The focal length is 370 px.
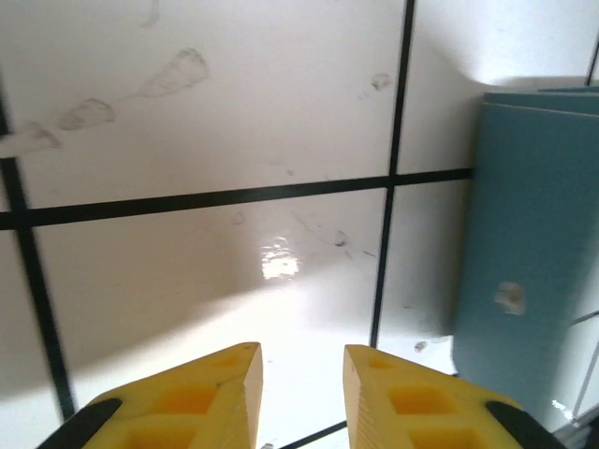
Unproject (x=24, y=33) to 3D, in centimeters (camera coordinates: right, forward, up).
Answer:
(-5.1, 6.9, 3.6)

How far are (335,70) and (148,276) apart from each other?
73 millimetres

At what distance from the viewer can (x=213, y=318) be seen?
0.106m

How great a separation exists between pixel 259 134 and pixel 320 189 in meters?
0.025

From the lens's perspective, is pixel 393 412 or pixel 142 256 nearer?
pixel 393 412

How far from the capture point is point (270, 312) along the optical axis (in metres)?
0.115

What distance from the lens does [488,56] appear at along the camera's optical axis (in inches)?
4.82

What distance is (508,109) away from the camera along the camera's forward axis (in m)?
0.117

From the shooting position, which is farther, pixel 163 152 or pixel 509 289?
pixel 509 289

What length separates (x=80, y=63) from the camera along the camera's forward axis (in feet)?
0.241

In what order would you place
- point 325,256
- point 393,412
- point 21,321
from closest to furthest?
point 393,412, point 21,321, point 325,256

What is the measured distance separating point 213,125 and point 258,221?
28mm

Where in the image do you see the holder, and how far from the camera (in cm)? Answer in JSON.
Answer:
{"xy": [533, 253], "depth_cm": 11.5}

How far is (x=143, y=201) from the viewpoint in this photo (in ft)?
0.287

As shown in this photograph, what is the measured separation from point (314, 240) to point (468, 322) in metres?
0.082

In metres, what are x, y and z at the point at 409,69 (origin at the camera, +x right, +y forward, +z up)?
(0.033, 0.110, 0.047)

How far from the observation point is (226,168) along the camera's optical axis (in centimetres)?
9.4

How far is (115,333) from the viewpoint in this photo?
0.095 meters
